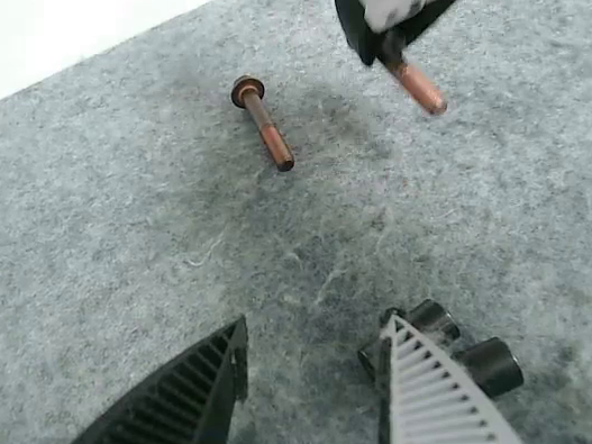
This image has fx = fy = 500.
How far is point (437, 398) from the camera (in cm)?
10.1
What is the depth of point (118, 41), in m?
0.397
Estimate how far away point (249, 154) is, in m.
0.281
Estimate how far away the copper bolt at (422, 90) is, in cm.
22.9
